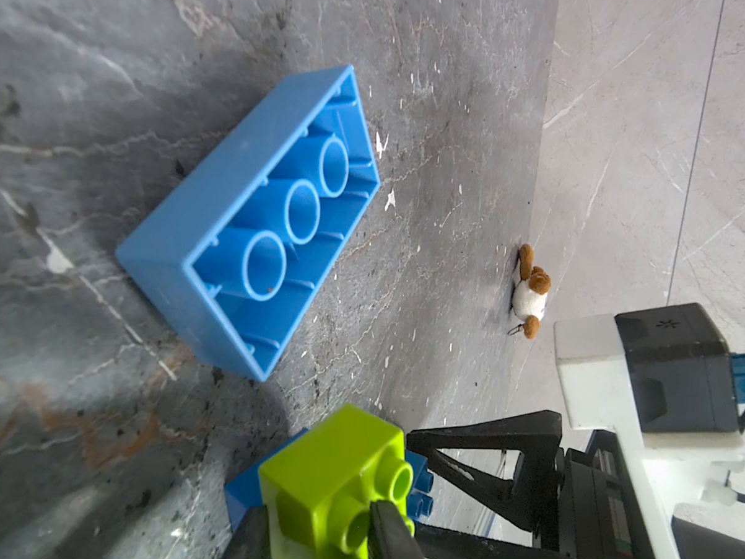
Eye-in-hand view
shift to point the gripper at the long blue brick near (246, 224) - Left by 14 millimetres and up by 63 millimetres.
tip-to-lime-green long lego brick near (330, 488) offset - Right by 3 millimetres, up by 14 millimetres and back by 0 millimetres.
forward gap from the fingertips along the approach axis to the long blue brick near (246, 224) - 18 millimetres.
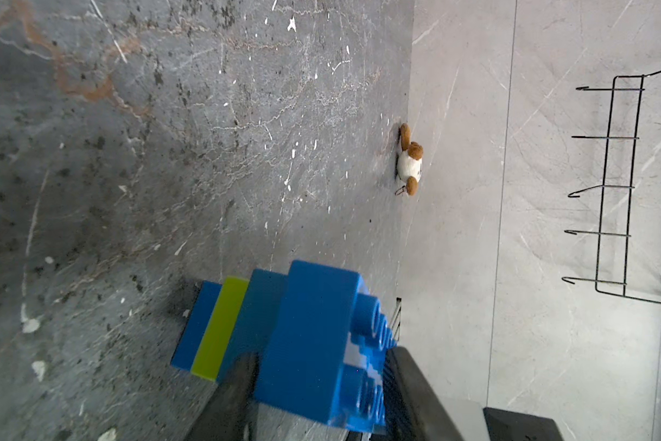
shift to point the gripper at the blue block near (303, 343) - Left by 5 millimetres and up by 5 millimetres.
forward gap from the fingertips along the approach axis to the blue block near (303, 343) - 5 millimetres.
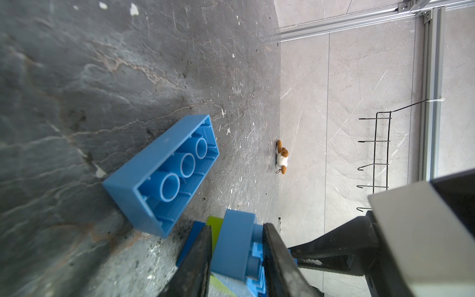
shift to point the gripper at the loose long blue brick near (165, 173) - Left by 35 millimetres and up by 39 millimetres.
